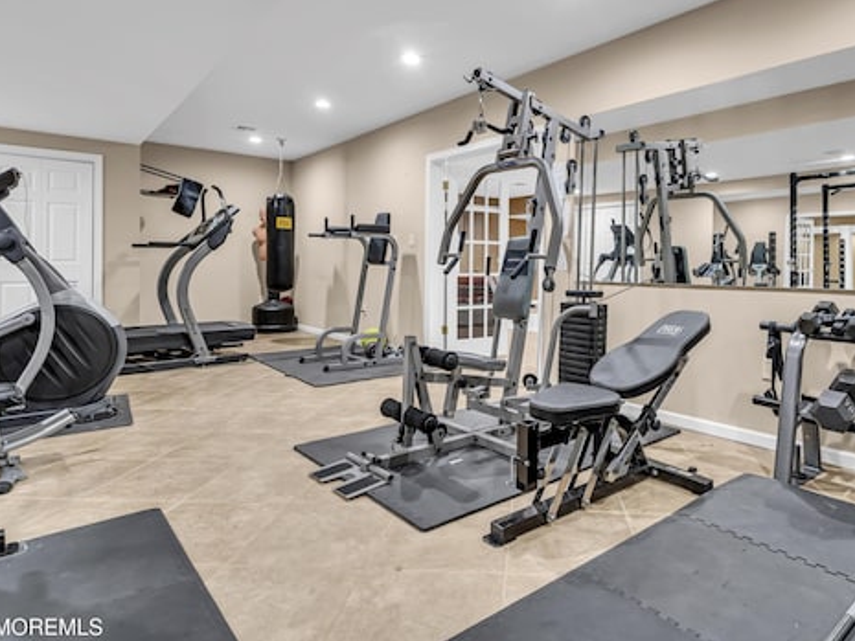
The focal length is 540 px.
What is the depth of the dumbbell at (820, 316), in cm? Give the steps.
Endpoints: (800, 331), (836, 305)
Actual size ~ 21.4 cm
Size in pixels = sqrt((836 - 800)**2 + (331 - 305)**2) = 44 px
Depth = focal length * actual size / size in pixels = 540 * 21.4 / 44 = 262.6 cm
